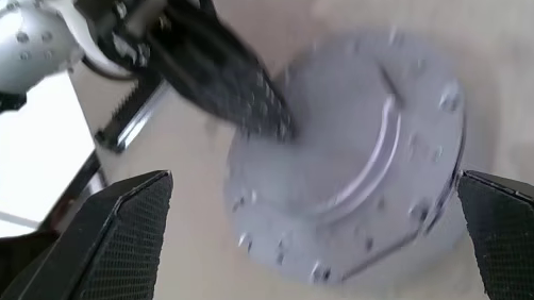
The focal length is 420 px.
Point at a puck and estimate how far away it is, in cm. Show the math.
Location: (356, 165)
Endpoints: (343, 283), (346, 34)
Apparent size = sqrt((346 - 343)^2 + (283 - 34)^2) = 249 px
Real size ≈ 9.1 cm
Depth = focal length * real size / apparent size = 420 * 9.1 / 249 = 15.3 cm
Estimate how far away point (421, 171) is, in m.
0.132
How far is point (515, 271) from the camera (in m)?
0.078
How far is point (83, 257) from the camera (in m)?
0.062
